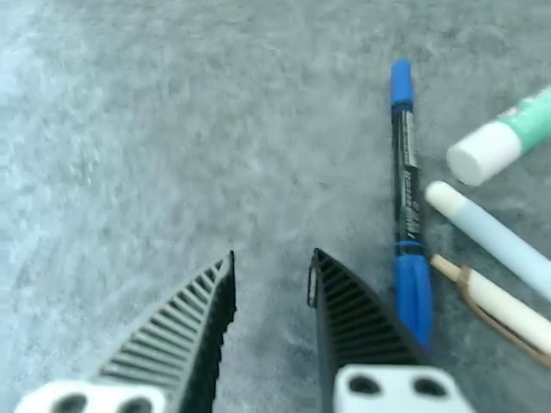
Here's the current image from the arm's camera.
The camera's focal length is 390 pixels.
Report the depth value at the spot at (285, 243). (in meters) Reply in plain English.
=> In camera coordinates, the spot at (285, 243) has a depth of 0.167 m.
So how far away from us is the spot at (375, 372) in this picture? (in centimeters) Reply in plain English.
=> The camera sees the spot at (375, 372) at a depth of 7.8 cm.
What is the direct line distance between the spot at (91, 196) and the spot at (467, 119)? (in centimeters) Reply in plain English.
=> The actual distance between the spot at (91, 196) and the spot at (467, 119) is close to 17.6 cm.
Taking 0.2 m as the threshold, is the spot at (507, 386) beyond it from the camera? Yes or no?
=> no
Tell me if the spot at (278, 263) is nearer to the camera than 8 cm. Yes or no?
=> no
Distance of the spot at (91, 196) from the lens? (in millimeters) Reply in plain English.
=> Relative to the camera, the spot at (91, 196) sits at a depth of 184 mm.
